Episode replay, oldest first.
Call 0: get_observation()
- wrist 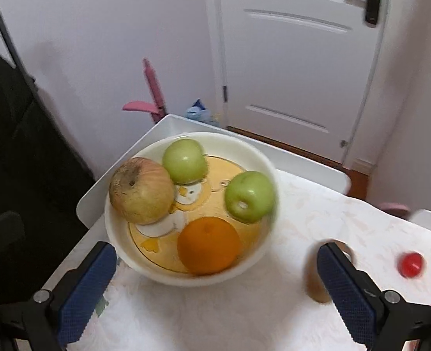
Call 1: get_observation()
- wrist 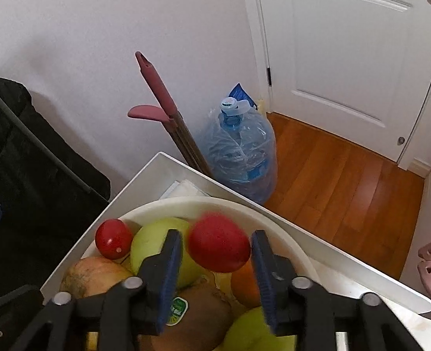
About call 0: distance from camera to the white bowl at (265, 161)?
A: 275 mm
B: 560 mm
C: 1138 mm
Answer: A
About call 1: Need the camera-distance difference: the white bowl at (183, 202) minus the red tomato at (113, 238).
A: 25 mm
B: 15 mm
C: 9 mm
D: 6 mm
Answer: A
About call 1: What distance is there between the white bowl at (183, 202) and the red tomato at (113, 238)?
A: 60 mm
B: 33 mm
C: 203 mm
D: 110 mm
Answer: A
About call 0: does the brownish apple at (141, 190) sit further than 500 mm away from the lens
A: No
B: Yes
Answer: A
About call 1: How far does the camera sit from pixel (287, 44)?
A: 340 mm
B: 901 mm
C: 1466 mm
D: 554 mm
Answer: B
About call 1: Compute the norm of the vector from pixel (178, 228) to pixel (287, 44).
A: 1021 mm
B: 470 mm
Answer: A
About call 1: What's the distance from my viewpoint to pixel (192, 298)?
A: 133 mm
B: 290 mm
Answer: A
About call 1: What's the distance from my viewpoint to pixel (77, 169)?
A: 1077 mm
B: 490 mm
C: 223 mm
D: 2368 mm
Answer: B
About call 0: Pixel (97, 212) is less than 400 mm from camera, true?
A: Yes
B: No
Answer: A
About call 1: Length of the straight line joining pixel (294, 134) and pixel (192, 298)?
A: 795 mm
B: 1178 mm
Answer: B
